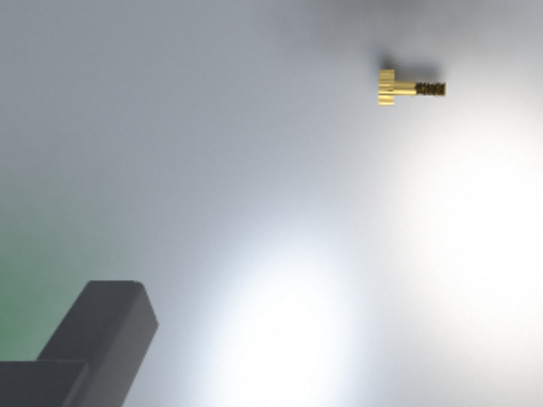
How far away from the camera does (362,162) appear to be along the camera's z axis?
222 mm

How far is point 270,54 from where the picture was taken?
0.205 m

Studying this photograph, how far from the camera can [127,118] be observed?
0.240m

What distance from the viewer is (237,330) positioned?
31.2 centimetres

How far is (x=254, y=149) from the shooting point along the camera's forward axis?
0.233 metres

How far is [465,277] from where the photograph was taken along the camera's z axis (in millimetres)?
247

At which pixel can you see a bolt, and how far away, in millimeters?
[404, 88], 187 millimeters

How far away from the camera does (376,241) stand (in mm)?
247
